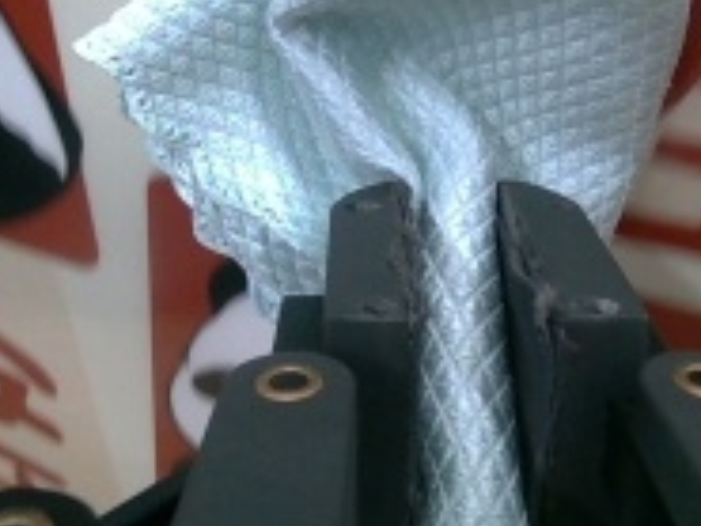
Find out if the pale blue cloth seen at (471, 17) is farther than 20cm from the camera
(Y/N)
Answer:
N
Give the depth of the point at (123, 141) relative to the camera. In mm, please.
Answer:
150mm
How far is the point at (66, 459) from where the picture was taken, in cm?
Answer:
23.8cm
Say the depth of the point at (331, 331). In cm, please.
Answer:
7.5cm
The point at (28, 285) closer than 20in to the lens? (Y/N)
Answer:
Y
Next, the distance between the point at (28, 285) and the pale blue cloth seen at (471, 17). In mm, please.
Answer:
138mm
